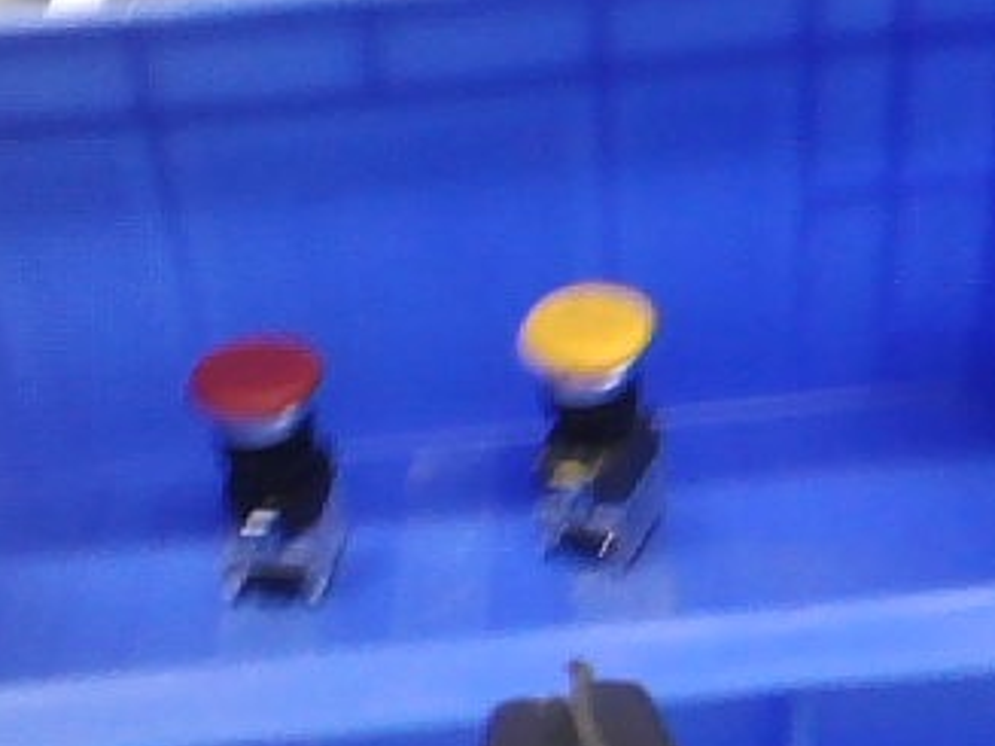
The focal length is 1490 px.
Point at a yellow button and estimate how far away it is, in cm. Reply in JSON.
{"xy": [585, 330], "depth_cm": 42.8}
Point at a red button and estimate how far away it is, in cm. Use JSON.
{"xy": [260, 376], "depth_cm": 42.9}
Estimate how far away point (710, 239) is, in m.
0.49
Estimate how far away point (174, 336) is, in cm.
49.6
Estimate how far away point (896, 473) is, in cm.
48.7
